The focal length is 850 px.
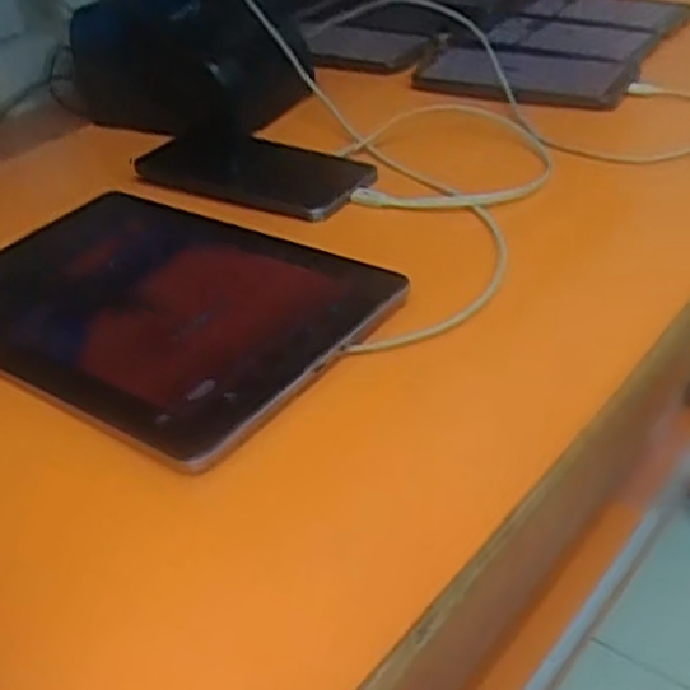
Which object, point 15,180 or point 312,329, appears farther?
point 15,180

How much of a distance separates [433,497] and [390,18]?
0.486 metres

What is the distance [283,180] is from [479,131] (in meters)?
0.146

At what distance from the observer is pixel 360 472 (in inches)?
15.78

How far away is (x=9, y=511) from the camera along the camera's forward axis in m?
0.383

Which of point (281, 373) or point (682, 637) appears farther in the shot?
point (682, 637)

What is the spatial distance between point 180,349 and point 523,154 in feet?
0.981

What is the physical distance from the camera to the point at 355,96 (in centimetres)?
72.5

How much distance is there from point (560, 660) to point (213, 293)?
0.722m

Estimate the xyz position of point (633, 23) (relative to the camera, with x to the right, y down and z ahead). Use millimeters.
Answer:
(239, -265, 711)

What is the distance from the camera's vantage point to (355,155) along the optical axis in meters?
0.593

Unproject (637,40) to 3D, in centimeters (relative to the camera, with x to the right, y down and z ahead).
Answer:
(23.9, -24.8, 69.8)

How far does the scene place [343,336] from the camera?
42.6 cm

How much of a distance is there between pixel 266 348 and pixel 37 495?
0.409ft

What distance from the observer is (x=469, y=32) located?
2.313 ft

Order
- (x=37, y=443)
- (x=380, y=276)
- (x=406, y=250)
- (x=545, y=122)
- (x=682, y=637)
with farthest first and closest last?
(x=682, y=637) > (x=545, y=122) > (x=406, y=250) > (x=380, y=276) > (x=37, y=443)

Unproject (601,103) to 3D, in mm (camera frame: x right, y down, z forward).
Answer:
(185, -173, 613)

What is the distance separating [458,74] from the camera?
2.236 feet

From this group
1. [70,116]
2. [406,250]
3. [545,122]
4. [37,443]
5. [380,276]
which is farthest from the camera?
[70,116]

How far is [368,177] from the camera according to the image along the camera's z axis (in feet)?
1.930

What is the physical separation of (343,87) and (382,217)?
23.5cm

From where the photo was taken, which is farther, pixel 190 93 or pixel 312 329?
pixel 190 93

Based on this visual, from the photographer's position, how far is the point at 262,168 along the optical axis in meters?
0.636
